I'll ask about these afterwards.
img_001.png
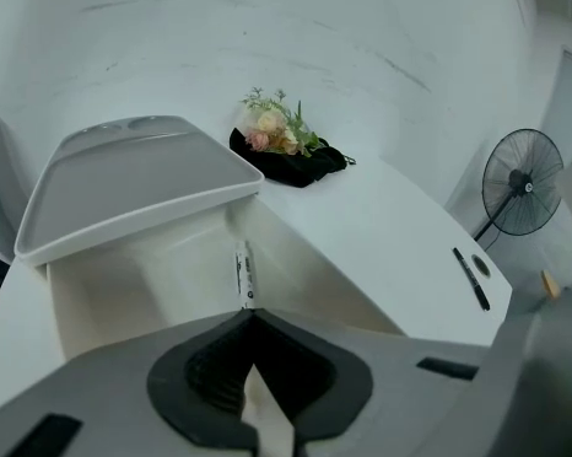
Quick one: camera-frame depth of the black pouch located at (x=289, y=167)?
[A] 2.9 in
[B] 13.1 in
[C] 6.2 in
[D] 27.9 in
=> [B] 13.1 in
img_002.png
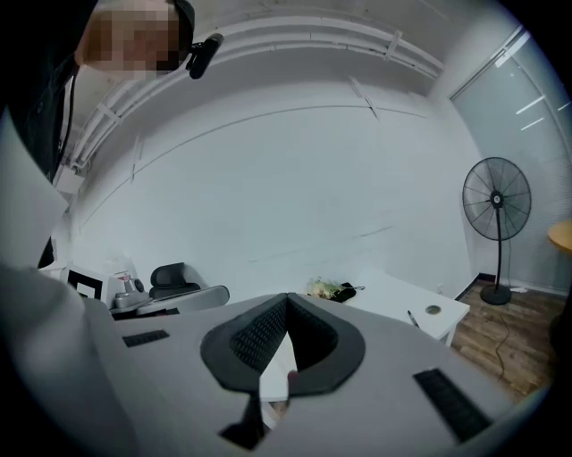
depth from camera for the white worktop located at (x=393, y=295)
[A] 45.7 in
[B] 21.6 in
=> [B] 21.6 in
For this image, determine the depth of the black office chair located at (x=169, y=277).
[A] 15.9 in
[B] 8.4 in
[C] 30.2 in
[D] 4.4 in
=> [C] 30.2 in
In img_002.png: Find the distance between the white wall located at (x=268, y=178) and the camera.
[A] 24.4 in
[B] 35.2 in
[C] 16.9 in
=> [B] 35.2 in
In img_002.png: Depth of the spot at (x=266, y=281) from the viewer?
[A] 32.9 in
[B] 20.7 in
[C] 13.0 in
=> [A] 32.9 in
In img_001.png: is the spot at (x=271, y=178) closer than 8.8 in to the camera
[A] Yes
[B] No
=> [B] No
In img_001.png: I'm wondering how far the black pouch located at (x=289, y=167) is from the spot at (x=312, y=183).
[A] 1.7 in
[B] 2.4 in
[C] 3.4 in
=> [B] 2.4 in
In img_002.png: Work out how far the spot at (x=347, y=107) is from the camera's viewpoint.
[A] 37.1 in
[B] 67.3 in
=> [A] 37.1 in
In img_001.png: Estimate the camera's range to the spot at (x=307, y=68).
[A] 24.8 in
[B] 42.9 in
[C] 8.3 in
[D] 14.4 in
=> [D] 14.4 in
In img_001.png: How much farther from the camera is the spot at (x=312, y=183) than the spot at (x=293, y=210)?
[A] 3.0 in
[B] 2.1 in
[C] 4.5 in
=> [A] 3.0 in
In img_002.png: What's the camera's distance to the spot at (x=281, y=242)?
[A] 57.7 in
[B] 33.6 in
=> [B] 33.6 in
